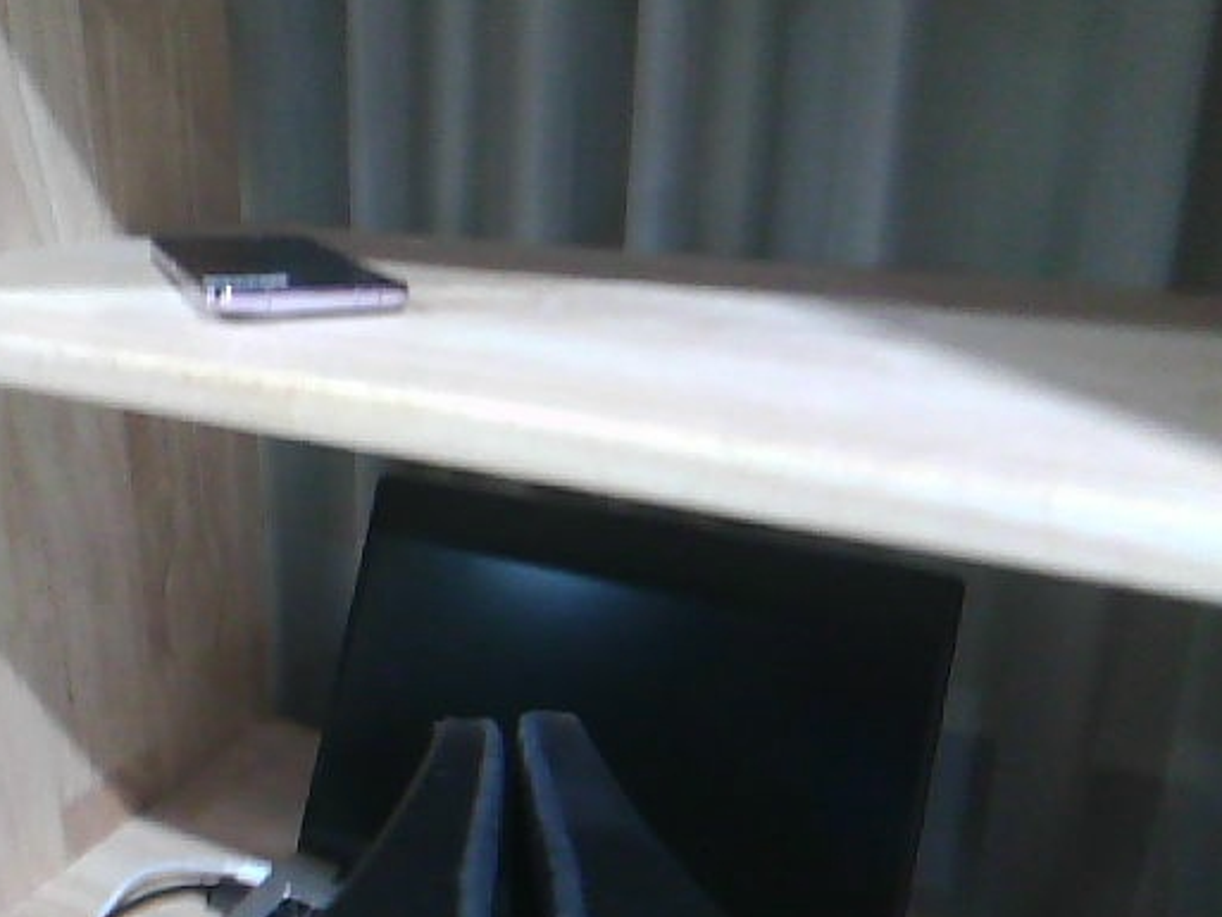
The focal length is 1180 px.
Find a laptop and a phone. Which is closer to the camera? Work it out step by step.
Laptop: at (761, 668), depth ≈ 54.8 cm
Phone: at (232, 275), depth ≈ 44.2 cm
Comparison: 44.2 < 54.8
Answer: phone
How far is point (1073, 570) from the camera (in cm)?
26.3
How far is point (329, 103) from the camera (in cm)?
71.5
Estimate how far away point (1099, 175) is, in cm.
54.2
